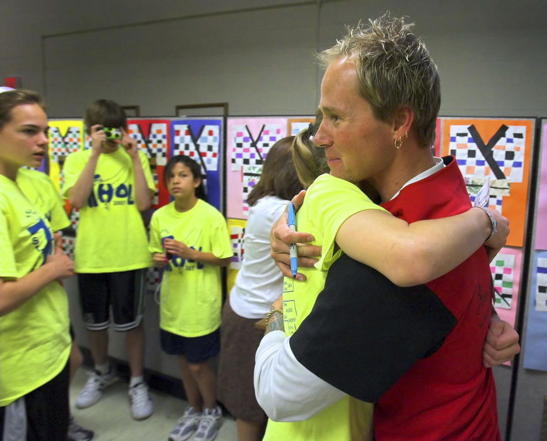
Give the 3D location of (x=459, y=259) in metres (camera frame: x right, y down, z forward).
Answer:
(0.30, 0.06, 0.69)

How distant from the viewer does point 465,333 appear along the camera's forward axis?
77 cm

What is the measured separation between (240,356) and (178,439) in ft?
3.31

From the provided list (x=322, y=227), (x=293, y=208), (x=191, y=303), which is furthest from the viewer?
(x=191, y=303)

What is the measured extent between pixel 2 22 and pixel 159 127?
3.82 metres

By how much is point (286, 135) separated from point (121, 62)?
2.82 meters

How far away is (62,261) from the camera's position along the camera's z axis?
70.9 inches

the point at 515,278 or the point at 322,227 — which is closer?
the point at 322,227

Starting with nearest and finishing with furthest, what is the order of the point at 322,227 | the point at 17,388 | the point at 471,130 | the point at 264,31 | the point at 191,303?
the point at 322,227
the point at 17,388
the point at 471,130
the point at 191,303
the point at 264,31

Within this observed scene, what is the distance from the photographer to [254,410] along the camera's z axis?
202 centimetres

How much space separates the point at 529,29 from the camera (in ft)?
9.37

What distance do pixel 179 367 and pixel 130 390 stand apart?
0.37 metres

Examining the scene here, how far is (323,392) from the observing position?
74 cm

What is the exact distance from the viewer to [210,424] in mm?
2689

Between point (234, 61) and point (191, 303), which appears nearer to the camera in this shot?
point (191, 303)

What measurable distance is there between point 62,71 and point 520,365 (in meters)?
5.16

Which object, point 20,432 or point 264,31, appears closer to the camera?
point 20,432

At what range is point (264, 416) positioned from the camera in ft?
6.75

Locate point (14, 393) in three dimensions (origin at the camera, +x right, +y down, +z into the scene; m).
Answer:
(-0.99, 0.66, 1.62)

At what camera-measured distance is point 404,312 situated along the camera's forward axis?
0.69 m

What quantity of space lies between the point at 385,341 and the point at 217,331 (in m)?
2.09

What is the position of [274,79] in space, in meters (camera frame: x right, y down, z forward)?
(0.01, -1.21, 3.66)

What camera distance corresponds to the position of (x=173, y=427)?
2.78 meters
